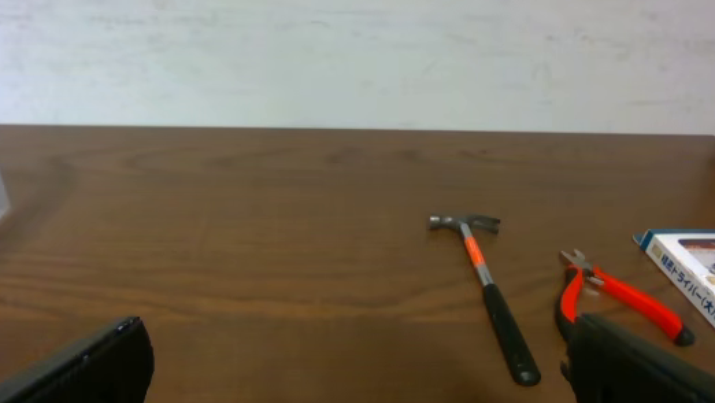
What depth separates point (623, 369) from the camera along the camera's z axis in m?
0.08

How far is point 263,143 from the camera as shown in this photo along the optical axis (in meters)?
0.57

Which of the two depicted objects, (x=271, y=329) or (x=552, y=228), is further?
(x=552, y=228)

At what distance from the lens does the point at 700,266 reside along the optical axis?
0.36 m

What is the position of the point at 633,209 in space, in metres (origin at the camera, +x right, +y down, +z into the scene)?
(0.290, 0.008, 0.468)

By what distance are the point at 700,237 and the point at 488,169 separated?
214mm

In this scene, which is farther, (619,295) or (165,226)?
(165,226)

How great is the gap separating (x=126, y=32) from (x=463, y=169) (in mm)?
433

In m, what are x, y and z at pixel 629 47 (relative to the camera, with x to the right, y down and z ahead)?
(0.349, -0.198, 0.565)

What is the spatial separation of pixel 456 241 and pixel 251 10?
1.158 ft

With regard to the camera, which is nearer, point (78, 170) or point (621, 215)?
point (621, 215)

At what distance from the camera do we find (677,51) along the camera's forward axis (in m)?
0.57

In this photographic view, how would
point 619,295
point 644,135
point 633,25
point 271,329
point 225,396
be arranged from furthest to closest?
point 644,135 → point 633,25 → point 619,295 → point 271,329 → point 225,396

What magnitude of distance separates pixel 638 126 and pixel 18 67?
0.83 meters

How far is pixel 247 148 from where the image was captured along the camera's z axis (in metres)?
0.55

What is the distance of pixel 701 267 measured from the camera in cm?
35.5

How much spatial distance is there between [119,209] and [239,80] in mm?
220

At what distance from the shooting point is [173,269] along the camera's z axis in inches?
14.36

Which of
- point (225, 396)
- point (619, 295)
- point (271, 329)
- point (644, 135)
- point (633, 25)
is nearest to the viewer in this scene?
point (225, 396)

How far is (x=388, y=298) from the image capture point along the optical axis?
1.137 feet

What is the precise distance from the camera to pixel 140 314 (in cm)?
32.2

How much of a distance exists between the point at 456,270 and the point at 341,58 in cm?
31.3

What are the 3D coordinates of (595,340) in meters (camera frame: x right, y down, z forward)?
(0.046, 0.027, 0.087)
